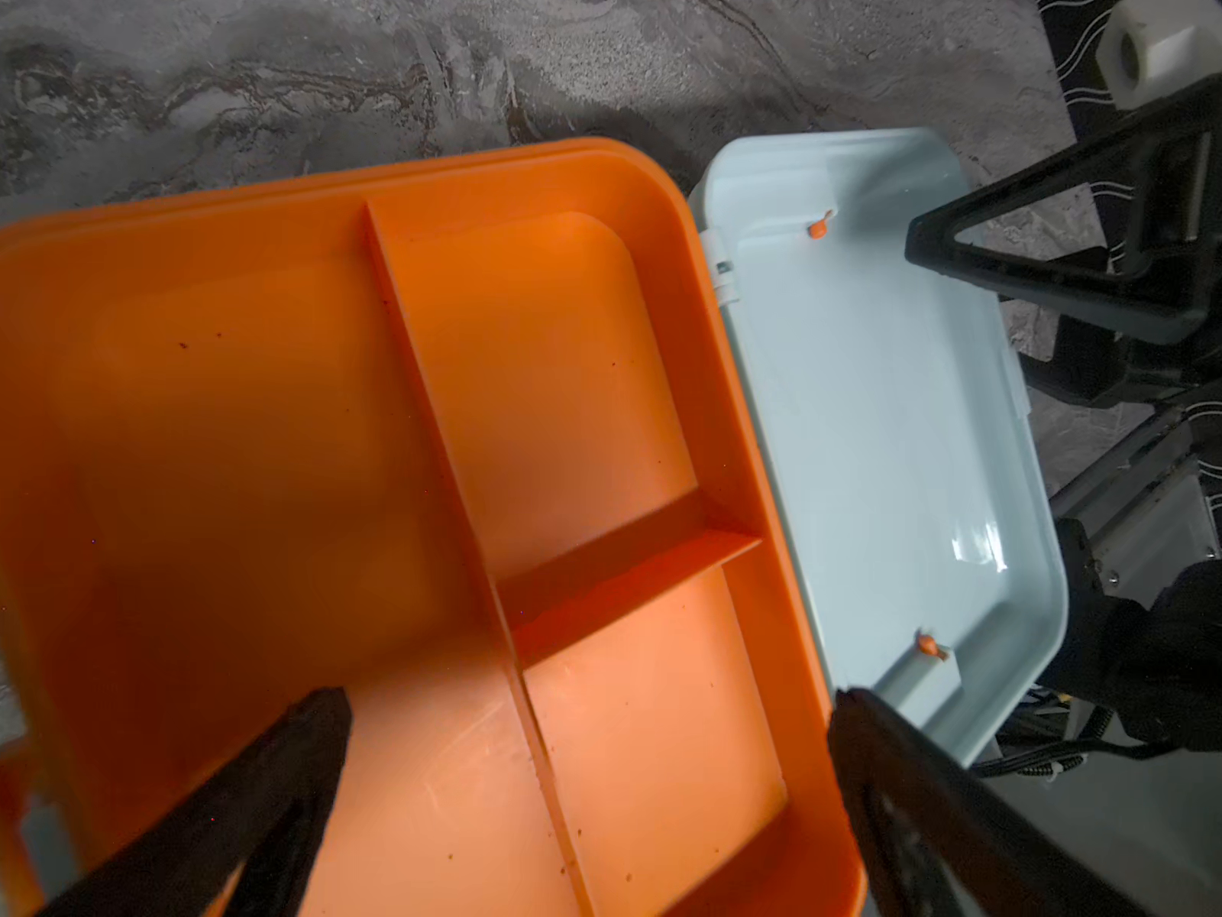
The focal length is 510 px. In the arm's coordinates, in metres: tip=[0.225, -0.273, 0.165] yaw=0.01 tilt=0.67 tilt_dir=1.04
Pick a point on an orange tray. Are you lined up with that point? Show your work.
Orange tray: at (333, 428)
Spot straight below the gripper: (539, 662)
Gap right in the picture ≈ -0.049 m
Gap up in the picture ≈ 0.054 m
Picture right, in the arm's axes = (cos(yaw), sin(yaw)) = (cos(0.01), sin(0.01)) = (1.000, 0.010)
Picture up, in the arm's axes = (-sin(yaw), cos(yaw)) = (-0.010, 1.000)
Move = gap right × picture right + gap up × picture up = -0.049 × (1.000, 0.010) + 0.054 × (-0.010, 1.000) = (-0.050, 0.054) m
Target = tip + move = (0.225, -0.273) + (-0.050, 0.054) = (0.175, -0.219) m
Length of the move = √((-0.050)² + 0.054²) = 0.074 m
Lined up (within 0.02 m)? 0.074 ≥ 0.02, so no
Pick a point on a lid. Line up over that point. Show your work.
Lid: at (877, 367)
Spot straight below the gripper: (539, 662)
Gap right in the picture ≈ 0.145 m
Gap up in the picture ≈ 0.085 m
Picture right, in the arm's axes = (cos(yaw), sin(yaw)) = (cos(0.01), sin(0.01)) = (1.000, 0.010)
Picture up, in the arm's axes = (-sin(yaw), cos(yaw)) = (-0.010, 1.000)
Move = gap right × picture right + gap up × picture up = 0.145 × (1.000, 0.010) + 0.085 × (-0.010, 1.000) = (0.144, 0.086) m
Target = tip + move = (0.225, -0.273) + (0.144, 0.086) = (0.369, -0.187) m
Length of the move = √(0.144² + 0.086²) = 0.168 m
Lined up before the move (within 0.02 m)? 0.168 ≥ 0.02, so no
